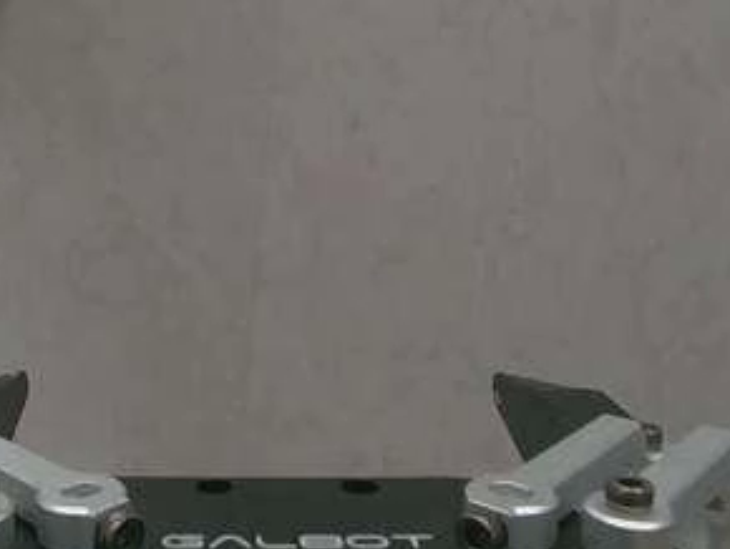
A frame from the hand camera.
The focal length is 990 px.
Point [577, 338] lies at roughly 70.1 cm from the camera.
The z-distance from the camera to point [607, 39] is 65.0 cm.
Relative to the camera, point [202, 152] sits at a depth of 60.1 cm.
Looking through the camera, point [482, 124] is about 64.3 cm away.
